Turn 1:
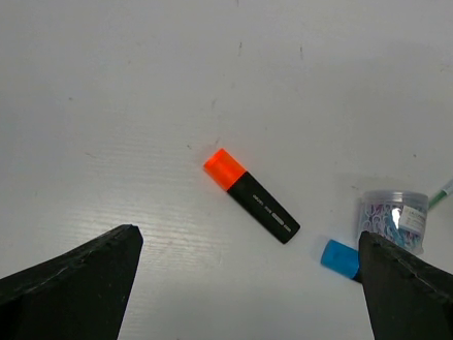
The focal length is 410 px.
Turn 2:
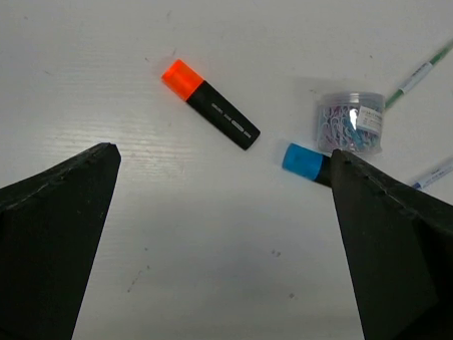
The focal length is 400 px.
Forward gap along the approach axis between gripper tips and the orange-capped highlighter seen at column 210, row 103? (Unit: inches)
6.0 inches
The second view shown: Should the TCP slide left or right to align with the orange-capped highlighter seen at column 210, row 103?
left
